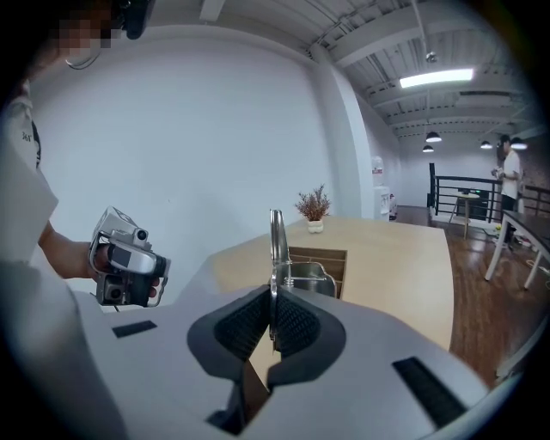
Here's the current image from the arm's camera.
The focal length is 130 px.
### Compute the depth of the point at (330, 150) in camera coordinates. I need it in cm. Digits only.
126.1

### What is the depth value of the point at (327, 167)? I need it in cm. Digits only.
125.7

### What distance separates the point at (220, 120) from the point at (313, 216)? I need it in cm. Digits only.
85.2

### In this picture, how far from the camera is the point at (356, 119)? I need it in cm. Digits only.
111.4

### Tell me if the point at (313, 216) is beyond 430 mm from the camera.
yes

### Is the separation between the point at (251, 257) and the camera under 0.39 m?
no

